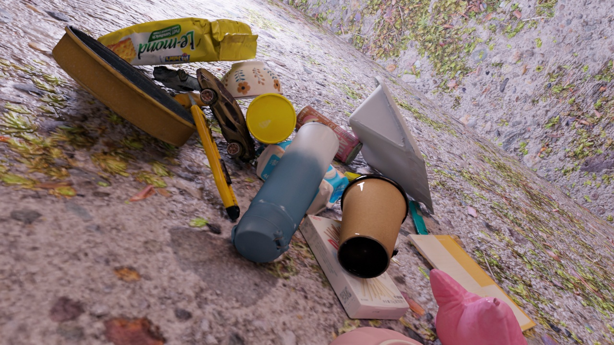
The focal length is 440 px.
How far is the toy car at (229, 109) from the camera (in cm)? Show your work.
Edges: (201, 68), (248, 162)
Physical size parallel to the image plane ≈ 15.9 cm
Size in pixels = √((248 - 201)² + (162 - 68)²) = 105 px
Distance from the camera = focal length · physical size / size in pixels = 440 · 15.9 / 105 = 66.6 cm
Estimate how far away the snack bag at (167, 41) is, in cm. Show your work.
Edges: (102, 43), (257, 35)
Physical size parallel to the image plane ≈ 25.9 cm
Size in pixels = √((257 - 102)² + (43 - 35)²) = 155 px
Distance from the camera = focal length · physical size / size in pixels = 440 · 25.9 / 155 = 73.5 cm
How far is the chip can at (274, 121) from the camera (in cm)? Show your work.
Edges: (271, 93), (271, 144)
Physical size parallel to the image plane ≈ 8.3 cm
Size in pixels = 144 - 93 = 51 px
Distance from the camera = focal length · physical size / size in pixels = 440 · 8.3 / 51 = 71.6 cm
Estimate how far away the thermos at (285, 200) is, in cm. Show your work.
Edges: (331, 129), (246, 258)
Physical size parallel to the image plane ≈ 19.3 cm
Size in pixels = √((331 - 246)² + (258 - 129)²) = 154 px
Distance from the camera = focal length · physical size / size in pixels = 440 · 19.3 / 154 = 55.1 cm
